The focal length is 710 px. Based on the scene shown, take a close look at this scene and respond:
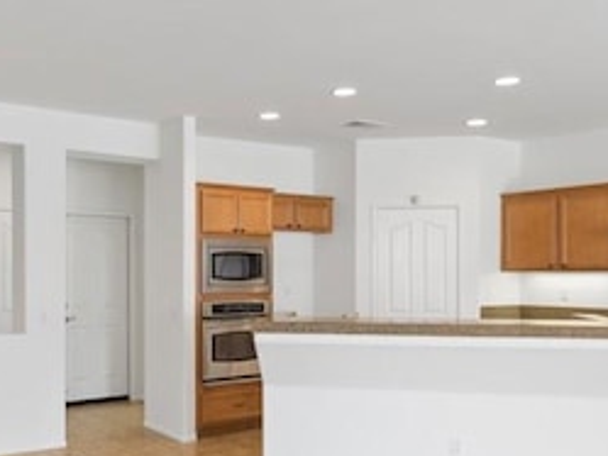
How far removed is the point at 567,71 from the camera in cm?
475

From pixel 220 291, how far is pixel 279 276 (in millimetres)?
1224

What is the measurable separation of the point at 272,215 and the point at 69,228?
7.03 ft

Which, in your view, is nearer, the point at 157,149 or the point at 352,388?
the point at 352,388

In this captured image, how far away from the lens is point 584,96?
542 cm

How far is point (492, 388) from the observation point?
427 centimetres

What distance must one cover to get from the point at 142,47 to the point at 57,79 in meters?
0.94

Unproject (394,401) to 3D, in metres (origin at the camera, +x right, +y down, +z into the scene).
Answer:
(0.53, 1.08, 4.36)

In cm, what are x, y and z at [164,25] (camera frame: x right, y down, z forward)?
(-74, -104, 365)

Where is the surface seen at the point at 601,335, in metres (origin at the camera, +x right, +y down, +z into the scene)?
(1.61, 0.60, 4.01)

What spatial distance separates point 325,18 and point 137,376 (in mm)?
5146

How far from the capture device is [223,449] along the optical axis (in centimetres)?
553

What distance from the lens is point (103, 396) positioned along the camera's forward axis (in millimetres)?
7308

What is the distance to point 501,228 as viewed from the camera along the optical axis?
23.0ft

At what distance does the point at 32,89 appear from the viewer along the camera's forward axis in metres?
4.84

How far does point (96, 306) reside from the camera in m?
7.30

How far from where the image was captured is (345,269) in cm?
713

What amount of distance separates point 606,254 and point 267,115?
3119mm

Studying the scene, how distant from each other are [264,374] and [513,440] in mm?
1544
